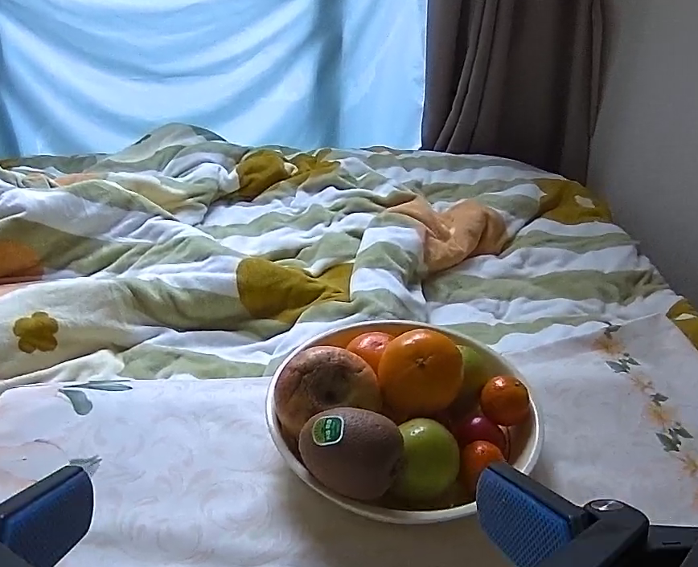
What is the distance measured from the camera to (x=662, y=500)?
0.383m

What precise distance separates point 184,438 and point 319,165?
963 millimetres

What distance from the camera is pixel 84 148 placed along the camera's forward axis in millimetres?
1497

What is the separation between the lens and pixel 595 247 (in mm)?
1053

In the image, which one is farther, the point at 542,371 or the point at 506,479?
the point at 542,371

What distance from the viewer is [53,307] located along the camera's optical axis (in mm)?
766

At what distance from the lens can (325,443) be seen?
334 millimetres

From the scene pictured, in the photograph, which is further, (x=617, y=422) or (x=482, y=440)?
(x=617, y=422)

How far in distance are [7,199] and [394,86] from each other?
1080 mm

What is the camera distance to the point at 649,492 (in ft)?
1.280

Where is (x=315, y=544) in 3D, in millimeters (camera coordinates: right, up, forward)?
(-18, -161, 347)

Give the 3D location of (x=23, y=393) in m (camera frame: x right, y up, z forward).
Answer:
(-0.267, -0.088, 0.436)

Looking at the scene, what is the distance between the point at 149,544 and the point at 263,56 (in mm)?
1385

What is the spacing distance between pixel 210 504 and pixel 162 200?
81.5cm

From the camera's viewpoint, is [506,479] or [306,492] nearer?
[506,479]

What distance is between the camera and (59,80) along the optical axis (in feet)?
4.591

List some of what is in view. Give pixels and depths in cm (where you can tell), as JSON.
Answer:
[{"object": "pale floral cloth", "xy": [187, 497], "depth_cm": 37.0}, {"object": "blue sheet", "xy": [179, 31], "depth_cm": 141.0}, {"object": "white bowl", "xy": [525, 457]}, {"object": "brown pear", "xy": [324, 385], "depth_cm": 37.7}, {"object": "kiwi", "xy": [352, 453], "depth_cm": 32.9}]

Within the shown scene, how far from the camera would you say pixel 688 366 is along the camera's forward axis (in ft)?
1.657
